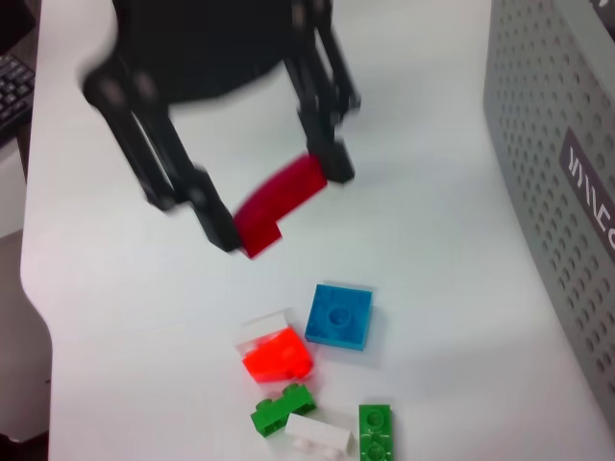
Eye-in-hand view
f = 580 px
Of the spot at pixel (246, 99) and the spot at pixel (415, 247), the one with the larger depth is the spot at pixel (246, 99).
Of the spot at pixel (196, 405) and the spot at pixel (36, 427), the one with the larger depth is the spot at pixel (36, 427).
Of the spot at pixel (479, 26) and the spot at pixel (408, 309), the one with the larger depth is the spot at pixel (479, 26).
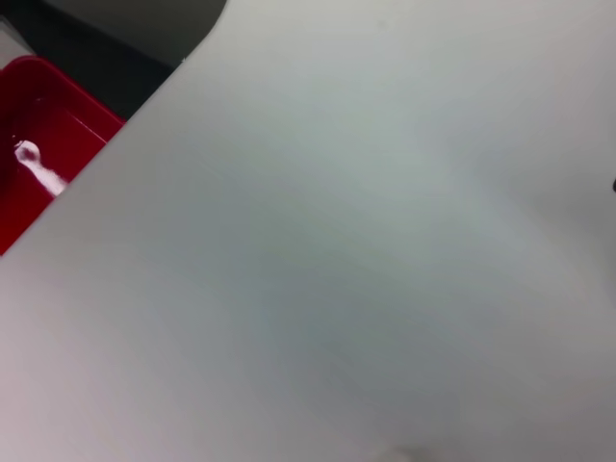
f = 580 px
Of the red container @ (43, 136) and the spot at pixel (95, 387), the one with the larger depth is the red container @ (43, 136).
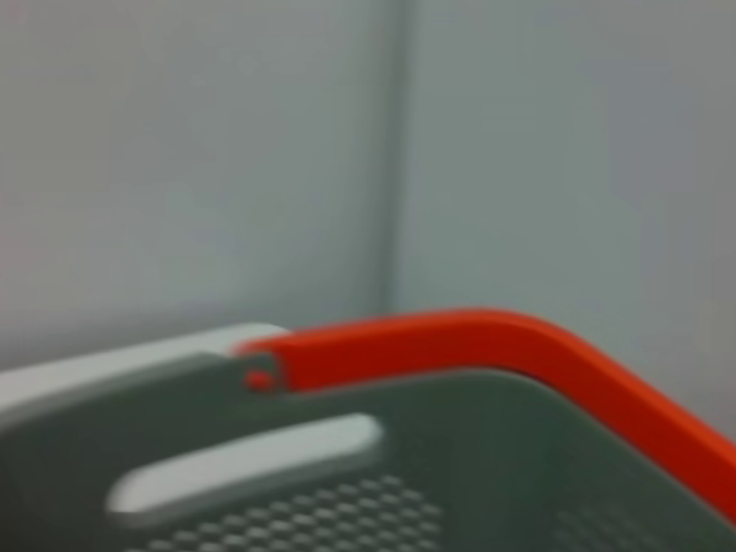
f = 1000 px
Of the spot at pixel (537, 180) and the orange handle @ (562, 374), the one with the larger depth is the spot at pixel (537, 180).
